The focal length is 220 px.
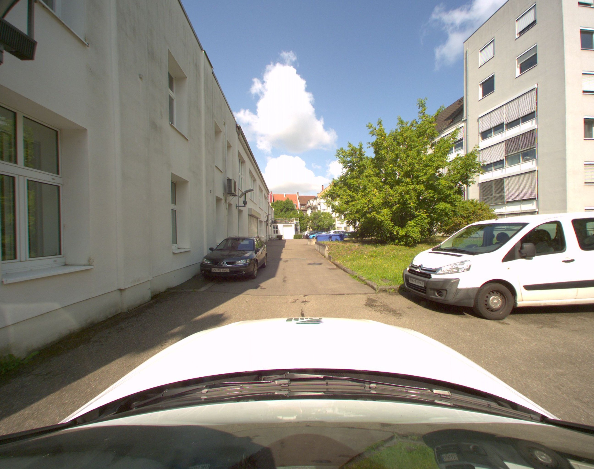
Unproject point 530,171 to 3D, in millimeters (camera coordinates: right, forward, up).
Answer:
(17642, 17086, 4682)

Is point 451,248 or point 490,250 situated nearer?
point 490,250

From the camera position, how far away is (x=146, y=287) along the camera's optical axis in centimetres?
506

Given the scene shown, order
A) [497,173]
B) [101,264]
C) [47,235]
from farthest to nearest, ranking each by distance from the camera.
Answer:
[497,173], [101,264], [47,235]

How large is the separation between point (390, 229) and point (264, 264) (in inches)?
296

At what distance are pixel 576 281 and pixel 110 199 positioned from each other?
947 cm

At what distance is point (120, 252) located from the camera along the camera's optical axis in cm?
444

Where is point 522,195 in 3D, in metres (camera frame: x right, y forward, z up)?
(17.60, 17.67, 2.98)

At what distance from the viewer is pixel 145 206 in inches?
197

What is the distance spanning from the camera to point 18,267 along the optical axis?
2.66 metres

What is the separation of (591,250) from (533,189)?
1767 centimetres

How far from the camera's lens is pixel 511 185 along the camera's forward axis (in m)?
18.5

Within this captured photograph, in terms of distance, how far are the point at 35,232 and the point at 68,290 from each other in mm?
950

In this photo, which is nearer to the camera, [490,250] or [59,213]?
[59,213]

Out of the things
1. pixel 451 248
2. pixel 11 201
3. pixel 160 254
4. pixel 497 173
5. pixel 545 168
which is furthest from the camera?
pixel 497 173

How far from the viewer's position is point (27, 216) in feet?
9.11

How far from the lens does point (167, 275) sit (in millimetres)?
5954

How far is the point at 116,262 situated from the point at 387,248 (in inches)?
465

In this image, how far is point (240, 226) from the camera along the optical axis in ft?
50.3

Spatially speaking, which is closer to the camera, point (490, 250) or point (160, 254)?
point (490, 250)

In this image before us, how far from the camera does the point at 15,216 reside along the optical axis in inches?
104

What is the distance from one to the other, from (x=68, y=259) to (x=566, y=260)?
884 centimetres

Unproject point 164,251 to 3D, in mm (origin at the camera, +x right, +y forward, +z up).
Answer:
(-3502, 5712, -456)
